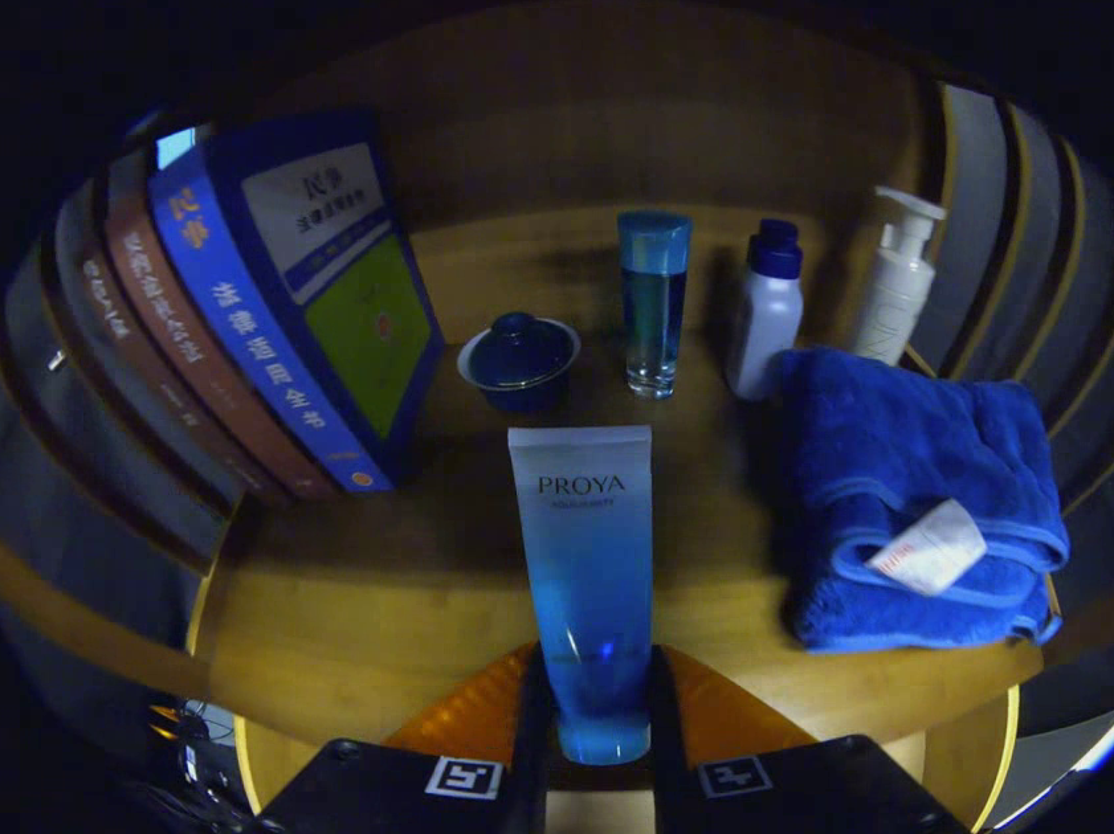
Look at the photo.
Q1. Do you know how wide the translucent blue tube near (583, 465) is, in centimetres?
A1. 3.1 centimetres

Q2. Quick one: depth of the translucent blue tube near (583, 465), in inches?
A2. 3.8 inches

